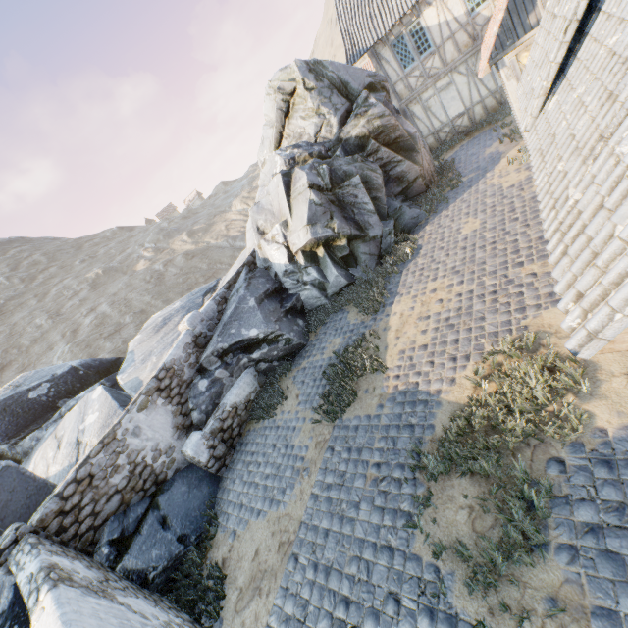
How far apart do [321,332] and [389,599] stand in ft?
24.2

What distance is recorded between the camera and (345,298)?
10.9 metres

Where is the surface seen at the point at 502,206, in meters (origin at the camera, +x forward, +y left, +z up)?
(9.12, -5.49, 3.12)

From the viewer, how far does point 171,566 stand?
22.4ft

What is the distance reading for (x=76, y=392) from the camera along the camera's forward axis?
1489 cm

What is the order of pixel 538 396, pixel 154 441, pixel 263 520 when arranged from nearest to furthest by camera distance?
pixel 538 396 < pixel 263 520 < pixel 154 441

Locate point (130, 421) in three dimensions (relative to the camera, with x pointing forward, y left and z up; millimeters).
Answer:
(8164, 4758, -2794)

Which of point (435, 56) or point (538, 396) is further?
point (435, 56)

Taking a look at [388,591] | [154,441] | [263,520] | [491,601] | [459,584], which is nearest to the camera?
[491,601]

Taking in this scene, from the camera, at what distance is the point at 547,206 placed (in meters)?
2.99

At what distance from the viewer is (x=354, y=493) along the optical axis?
5.69 meters

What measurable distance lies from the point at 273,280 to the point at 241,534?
8.55m

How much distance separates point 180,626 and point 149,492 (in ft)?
11.9

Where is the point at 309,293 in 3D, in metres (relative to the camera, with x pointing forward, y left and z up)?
(11.92, 0.17, 0.76)

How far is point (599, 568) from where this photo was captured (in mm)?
3273

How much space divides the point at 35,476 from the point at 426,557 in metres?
10.2

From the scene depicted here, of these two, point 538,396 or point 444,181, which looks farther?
point 444,181

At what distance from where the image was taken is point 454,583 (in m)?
3.93

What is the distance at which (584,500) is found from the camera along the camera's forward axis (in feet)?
12.1

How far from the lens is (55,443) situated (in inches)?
442

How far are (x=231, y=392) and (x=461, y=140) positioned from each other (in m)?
15.8

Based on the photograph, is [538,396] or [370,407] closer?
[538,396]

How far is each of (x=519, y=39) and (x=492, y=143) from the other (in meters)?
4.75
